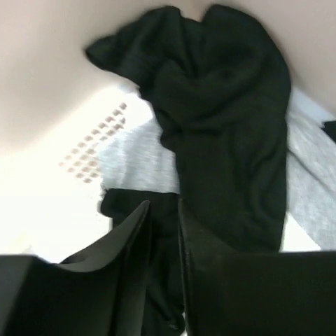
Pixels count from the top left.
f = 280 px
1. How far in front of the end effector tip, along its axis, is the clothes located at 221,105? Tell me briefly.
Looks like 9.2 centimeters.
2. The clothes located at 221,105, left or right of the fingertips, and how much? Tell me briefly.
Something like 4.2 centimeters to the right.
